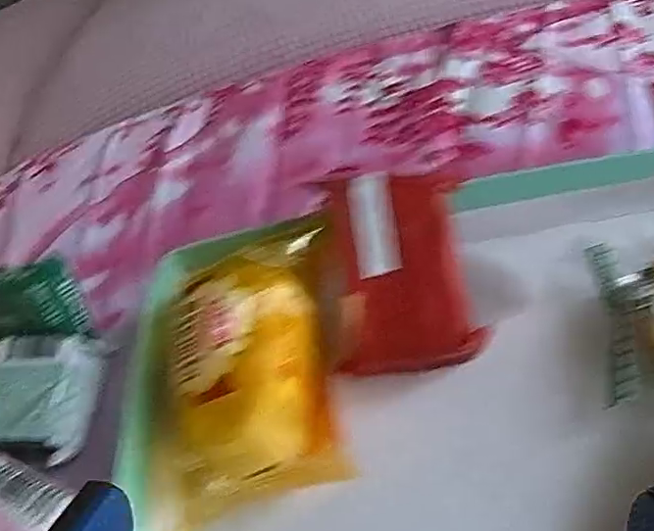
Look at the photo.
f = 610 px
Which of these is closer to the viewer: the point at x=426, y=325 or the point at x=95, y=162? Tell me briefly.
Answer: Pretty sure it's the point at x=426, y=325.
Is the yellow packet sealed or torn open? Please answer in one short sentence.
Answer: The yellow packet appears to be sealed.
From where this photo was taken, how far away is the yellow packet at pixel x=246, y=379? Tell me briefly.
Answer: The camera is 0.177m from the yellow packet at pixel x=246, y=379.
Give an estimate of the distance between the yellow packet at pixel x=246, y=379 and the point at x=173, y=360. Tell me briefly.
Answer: ~0.033m
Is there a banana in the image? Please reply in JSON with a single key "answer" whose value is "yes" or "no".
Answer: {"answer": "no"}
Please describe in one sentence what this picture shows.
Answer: A slightly blurred close view shows several packets in and around a white tray with a green rim, which rests on a pink and white floral cloth.
